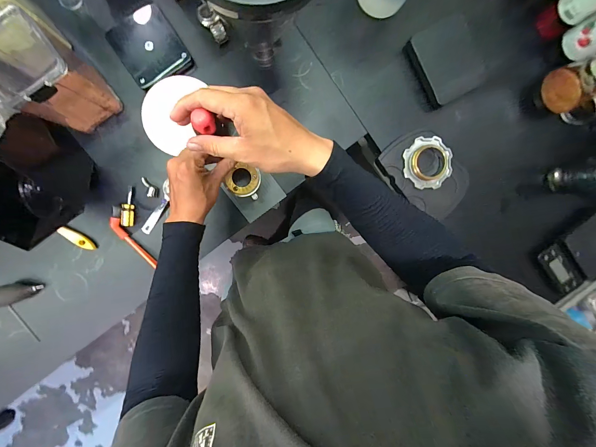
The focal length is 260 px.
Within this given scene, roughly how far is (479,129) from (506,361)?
640mm

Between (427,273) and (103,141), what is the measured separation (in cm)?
63.0

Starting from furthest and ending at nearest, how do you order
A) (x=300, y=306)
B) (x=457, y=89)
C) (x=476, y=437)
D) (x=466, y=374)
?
(x=457, y=89), (x=300, y=306), (x=466, y=374), (x=476, y=437)

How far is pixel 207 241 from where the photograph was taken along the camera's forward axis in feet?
1.842

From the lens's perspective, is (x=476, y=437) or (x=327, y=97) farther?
(x=327, y=97)

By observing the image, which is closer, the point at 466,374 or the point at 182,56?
the point at 466,374

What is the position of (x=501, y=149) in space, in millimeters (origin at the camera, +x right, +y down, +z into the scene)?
(484, -175, 610)

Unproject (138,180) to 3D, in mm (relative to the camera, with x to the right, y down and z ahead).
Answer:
(-331, -88, 532)

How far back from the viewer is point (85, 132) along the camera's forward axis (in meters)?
0.501

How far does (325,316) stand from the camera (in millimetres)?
257

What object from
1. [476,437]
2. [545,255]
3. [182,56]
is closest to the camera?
[476,437]

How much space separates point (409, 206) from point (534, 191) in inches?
19.86

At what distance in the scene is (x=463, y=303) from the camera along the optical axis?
236mm

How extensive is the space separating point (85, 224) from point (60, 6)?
427 millimetres

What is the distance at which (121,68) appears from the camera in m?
0.499

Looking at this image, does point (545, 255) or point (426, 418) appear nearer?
point (426, 418)

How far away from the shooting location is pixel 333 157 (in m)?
0.275

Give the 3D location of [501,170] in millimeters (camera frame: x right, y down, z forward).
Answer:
(486, -126, 611)

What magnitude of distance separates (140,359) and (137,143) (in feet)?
1.357

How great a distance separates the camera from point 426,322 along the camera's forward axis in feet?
0.695

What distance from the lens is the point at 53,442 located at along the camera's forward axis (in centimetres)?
146.2

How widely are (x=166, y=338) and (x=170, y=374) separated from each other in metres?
0.046

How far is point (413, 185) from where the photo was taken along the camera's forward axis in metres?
0.571
